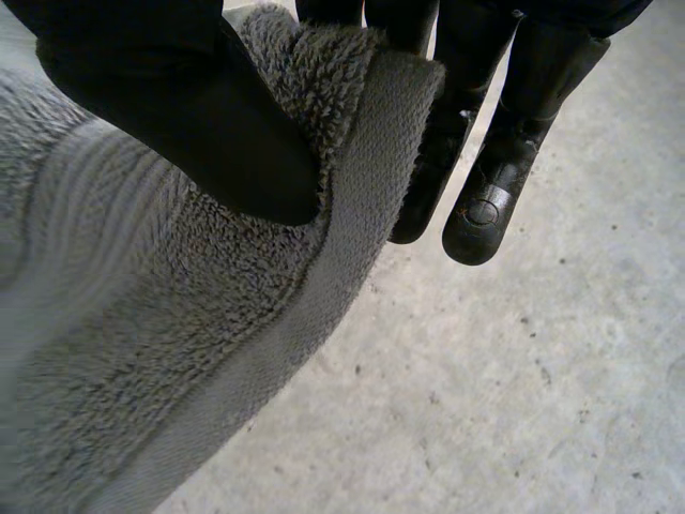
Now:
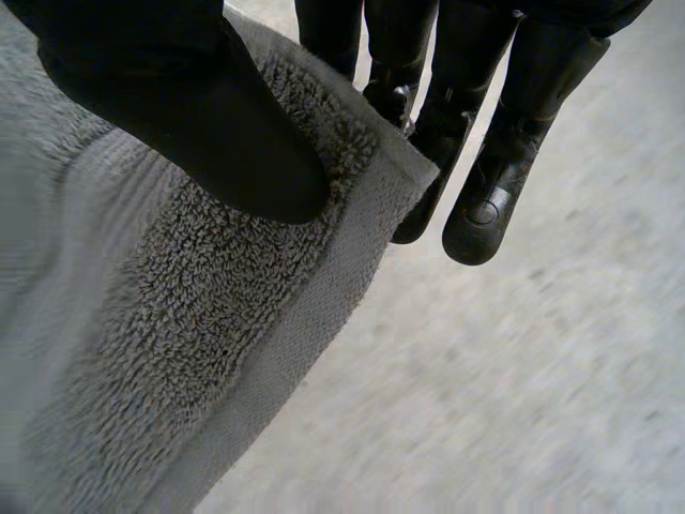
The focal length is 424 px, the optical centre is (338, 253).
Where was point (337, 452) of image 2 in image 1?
[308, 496]
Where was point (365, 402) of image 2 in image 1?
[341, 444]
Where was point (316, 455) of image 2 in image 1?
[286, 499]
